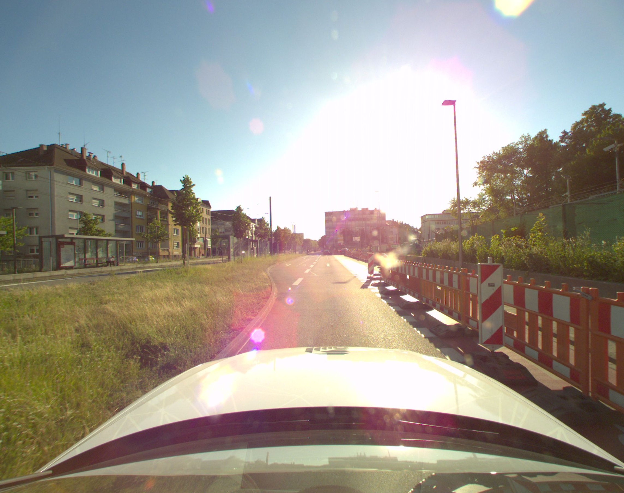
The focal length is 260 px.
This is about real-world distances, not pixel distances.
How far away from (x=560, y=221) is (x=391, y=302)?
27.9ft

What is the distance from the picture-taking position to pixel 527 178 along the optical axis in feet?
144

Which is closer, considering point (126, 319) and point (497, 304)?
point (497, 304)

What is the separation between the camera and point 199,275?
47.9 feet

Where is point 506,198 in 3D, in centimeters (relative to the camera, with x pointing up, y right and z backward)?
(948, 3913, -5106)

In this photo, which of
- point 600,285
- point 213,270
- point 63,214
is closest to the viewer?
point 600,285

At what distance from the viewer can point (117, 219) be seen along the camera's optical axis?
180ft

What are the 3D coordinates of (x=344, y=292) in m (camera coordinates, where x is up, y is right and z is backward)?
(-1.62, 1.16, -9.25)

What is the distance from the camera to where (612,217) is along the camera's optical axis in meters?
8.01

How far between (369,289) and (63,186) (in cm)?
5345

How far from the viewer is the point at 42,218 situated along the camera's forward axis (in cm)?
4151

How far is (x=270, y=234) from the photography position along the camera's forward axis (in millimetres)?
41837

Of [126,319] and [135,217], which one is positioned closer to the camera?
[126,319]

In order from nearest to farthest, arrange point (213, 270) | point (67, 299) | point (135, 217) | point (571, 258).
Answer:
point (571, 258)
point (67, 299)
point (213, 270)
point (135, 217)

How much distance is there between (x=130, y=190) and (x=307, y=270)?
5363 cm

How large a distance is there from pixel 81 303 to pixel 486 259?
13630 millimetres

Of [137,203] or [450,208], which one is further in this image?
[137,203]

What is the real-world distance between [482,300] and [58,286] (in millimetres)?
12614

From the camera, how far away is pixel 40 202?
1637 inches

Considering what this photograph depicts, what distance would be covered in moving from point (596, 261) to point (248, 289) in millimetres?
9393

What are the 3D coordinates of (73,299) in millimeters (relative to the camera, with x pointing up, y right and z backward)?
(-1479, -6661, -7728)

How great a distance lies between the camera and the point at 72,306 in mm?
6756

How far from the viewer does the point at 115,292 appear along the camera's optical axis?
9143 mm
